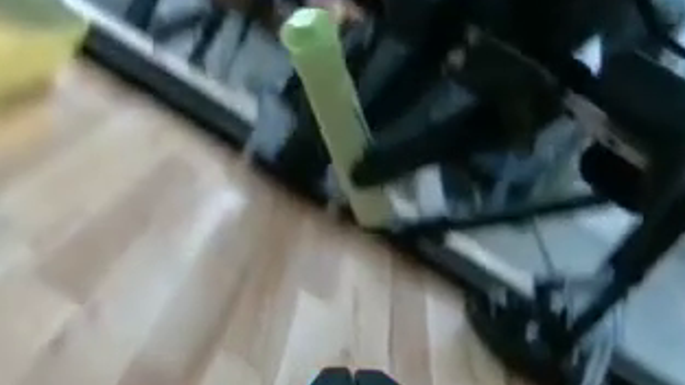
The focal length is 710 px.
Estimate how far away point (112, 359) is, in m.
0.410
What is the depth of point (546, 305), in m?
0.775
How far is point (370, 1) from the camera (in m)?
0.339
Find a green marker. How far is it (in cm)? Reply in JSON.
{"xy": [309, 38], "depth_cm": 25.4}
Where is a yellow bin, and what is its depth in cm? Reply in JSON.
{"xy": [9, 55], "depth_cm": 53.6}
